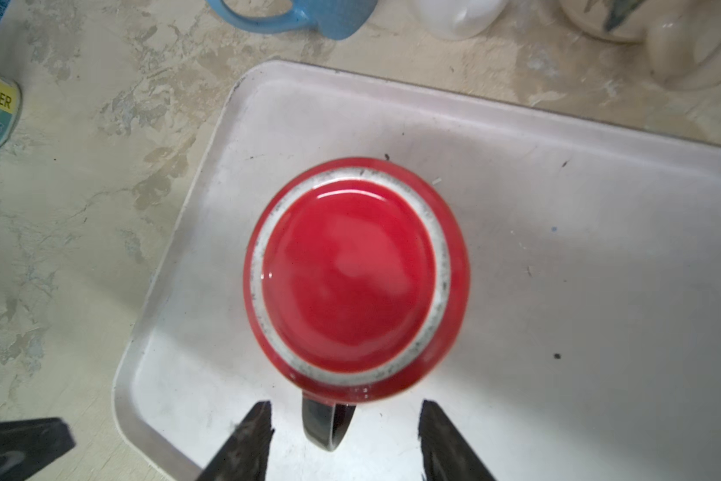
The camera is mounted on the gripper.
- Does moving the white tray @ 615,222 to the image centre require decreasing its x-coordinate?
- yes
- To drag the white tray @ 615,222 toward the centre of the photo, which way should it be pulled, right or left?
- left
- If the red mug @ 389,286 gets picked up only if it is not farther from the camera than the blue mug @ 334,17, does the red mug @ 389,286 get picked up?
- yes
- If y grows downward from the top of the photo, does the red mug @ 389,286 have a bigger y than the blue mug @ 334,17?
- yes
